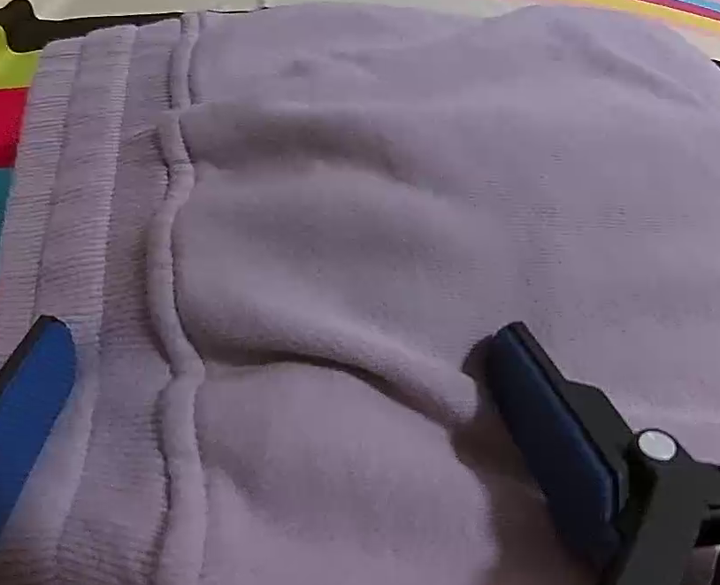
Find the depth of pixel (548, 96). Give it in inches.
approx. 6.1 in

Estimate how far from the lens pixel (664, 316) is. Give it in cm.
approx. 12.5 cm

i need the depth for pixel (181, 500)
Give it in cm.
approx. 8.8 cm

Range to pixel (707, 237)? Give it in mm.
approx. 141 mm

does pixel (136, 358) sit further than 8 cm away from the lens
yes

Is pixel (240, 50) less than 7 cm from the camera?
no

